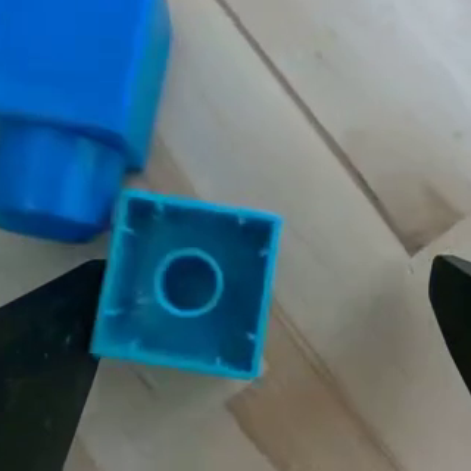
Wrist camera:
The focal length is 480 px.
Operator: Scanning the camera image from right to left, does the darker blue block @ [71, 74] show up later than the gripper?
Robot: yes
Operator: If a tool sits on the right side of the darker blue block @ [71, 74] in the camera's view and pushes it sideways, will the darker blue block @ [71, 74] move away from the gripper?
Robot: yes
